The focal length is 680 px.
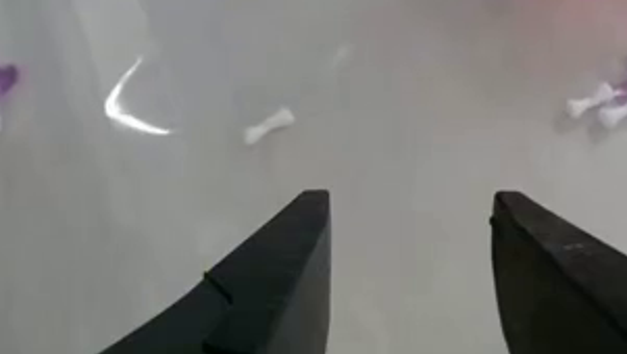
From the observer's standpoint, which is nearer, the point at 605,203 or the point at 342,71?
the point at 605,203

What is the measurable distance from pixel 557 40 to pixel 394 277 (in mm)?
143

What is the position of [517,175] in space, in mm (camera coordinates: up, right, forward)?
(1, 87, 286)

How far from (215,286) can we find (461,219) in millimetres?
216

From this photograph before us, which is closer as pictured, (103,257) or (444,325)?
(444,325)

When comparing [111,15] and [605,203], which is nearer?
[605,203]

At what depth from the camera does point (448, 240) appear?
0.904 ft

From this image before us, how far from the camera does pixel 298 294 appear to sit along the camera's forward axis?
0.075 meters

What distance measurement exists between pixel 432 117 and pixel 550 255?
0.738 feet

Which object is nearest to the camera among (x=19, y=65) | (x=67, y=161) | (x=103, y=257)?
(x=103, y=257)

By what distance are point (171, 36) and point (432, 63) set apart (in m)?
0.129

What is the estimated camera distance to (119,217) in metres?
0.295

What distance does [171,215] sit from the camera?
11.55 inches

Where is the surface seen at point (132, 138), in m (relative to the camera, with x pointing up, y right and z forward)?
(0.018, -0.081, 0.312)

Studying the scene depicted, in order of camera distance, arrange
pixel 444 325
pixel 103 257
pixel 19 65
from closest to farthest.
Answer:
pixel 444 325, pixel 103 257, pixel 19 65

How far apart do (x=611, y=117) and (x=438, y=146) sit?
0.255ft

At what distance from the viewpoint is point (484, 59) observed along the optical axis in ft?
1.033

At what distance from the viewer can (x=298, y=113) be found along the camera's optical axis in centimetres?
31.1

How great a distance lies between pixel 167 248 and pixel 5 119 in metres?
0.107

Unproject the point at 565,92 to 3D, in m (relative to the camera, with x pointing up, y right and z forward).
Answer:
(0.039, 0.116, 0.302)

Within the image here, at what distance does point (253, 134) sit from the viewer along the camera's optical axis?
12.09 inches

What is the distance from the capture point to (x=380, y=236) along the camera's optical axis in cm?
27.9

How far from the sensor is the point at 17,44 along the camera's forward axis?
34.5 cm
